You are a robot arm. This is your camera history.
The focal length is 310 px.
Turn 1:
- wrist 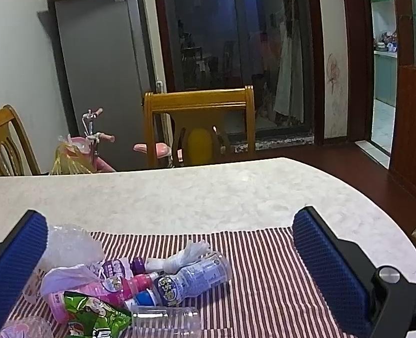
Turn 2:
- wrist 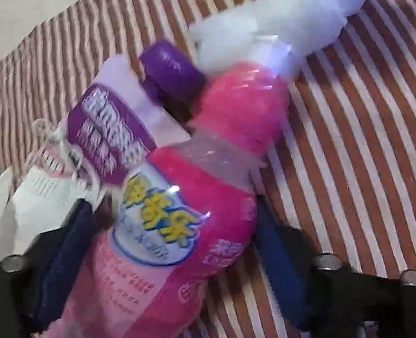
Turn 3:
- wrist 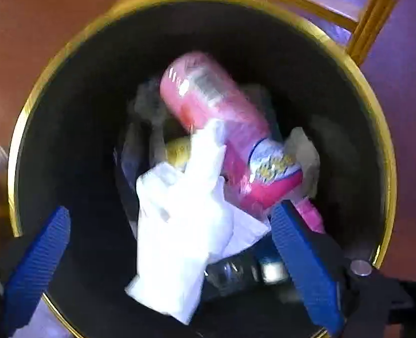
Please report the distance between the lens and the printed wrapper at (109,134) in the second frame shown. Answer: About 0.14 metres
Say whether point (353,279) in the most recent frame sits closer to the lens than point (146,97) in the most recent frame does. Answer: Yes
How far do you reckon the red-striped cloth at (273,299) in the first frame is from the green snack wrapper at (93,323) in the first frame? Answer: About 0.27 metres
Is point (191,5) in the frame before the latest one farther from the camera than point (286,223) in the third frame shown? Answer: Yes
